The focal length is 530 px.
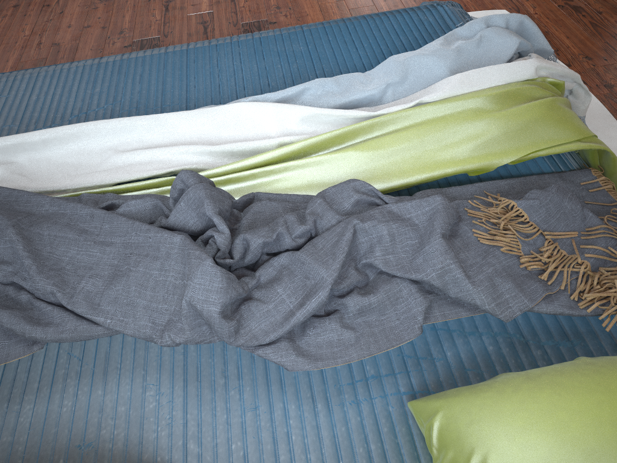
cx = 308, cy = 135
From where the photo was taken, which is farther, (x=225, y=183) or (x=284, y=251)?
(x=225, y=183)

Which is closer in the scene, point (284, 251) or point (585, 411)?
point (585, 411)

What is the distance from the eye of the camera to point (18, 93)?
1.78 meters

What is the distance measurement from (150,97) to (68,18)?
1410 millimetres

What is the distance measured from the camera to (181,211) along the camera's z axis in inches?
43.4

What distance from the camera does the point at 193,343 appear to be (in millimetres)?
927

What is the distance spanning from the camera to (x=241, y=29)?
101 inches

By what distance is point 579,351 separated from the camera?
3.27 feet

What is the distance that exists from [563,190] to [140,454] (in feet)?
3.29

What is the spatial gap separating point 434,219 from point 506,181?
0.99 ft

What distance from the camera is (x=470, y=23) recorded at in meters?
1.69

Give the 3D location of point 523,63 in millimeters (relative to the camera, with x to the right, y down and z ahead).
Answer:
(604, -203, 1478)

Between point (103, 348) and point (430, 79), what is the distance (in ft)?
3.61

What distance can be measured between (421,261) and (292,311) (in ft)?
0.88

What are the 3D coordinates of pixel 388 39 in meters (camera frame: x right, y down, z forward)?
(0.28, -0.34, 1.84)

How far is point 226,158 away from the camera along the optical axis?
1.42 metres

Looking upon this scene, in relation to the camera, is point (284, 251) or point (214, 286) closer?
point (214, 286)

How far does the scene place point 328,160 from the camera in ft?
4.31

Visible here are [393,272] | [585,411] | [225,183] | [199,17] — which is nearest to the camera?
[585,411]

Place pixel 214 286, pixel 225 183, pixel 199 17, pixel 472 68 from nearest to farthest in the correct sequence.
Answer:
pixel 214 286
pixel 225 183
pixel 472 68
pixel 199 17

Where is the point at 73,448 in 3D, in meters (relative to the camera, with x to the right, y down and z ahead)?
(-0.42, 0.56, 0.94)

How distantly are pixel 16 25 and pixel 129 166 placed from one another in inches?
73.0

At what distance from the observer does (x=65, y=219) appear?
1169 millimetres
